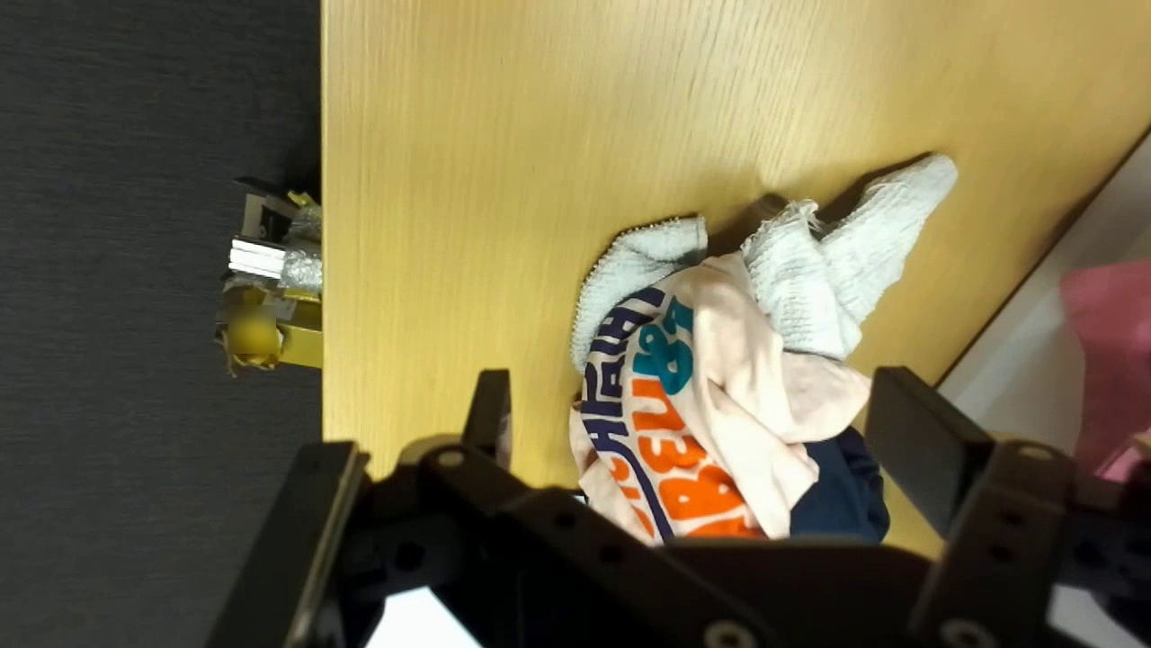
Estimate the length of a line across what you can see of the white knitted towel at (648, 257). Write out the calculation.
Actual size ≈ 10.6 cm
Edges: (572, 329), (692, 217)
Apparent size = √((692 − 572)² + (329 − 217)²) = 164 px
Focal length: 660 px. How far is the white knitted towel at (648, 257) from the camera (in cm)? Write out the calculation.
Distance = focal length × actual size ÷ apparent size = 660 × 10.6 ÷ 164 = 42.7 cm
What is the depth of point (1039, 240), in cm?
48.8
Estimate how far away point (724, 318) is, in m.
0.36
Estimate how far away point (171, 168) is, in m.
1.07
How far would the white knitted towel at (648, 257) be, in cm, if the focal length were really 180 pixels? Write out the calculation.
Distance = focal length × actual size ÷ apparent size = 180 × 10.6 ÷ 164 = 11.6 cm
